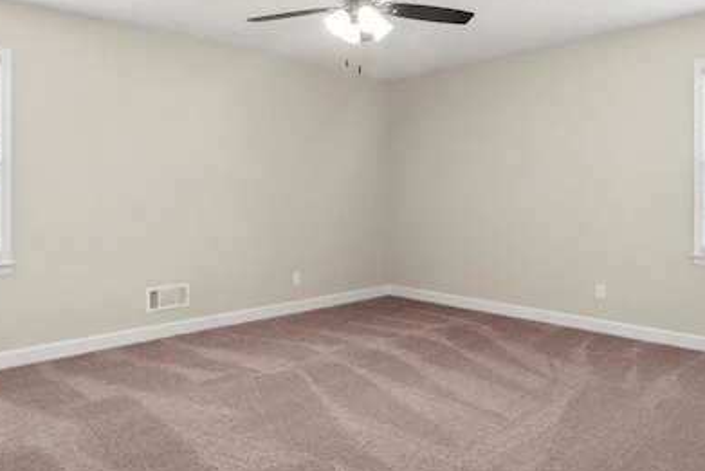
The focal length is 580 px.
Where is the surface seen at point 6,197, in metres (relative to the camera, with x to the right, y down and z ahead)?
(-2.44, -0.28, 4.20)

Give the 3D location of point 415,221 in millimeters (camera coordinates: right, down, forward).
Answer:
(733, -174, 6636)

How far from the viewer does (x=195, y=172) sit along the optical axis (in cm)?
522

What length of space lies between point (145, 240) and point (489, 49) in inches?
141

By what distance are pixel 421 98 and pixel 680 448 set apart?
180 inches

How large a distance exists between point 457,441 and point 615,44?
3.66 metres

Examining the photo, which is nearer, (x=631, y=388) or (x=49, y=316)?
(x=631, y=388)

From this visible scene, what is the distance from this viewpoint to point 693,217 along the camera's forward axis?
4.43 metres

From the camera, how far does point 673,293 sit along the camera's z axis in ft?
15.0

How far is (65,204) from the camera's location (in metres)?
4.50

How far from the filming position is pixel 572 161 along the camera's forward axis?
516cm

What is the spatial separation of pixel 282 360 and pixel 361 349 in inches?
25.6

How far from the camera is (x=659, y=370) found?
13.1 feet

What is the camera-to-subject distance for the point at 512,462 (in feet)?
8.91

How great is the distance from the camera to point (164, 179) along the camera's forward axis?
16.5 feet

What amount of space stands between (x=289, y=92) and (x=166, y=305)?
239 cm

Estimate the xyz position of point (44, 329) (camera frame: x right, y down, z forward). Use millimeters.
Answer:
(-2284, 687, 4458)

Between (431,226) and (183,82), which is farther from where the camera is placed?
(431,226)

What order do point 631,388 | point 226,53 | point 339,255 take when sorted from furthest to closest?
point 339,255, point 226,53, point 631,388

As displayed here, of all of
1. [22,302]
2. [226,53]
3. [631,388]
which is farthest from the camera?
[226,53]

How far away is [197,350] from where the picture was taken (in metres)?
4.65

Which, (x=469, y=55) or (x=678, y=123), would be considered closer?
(x=678, y=123)

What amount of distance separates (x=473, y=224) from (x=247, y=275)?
92.8 inches
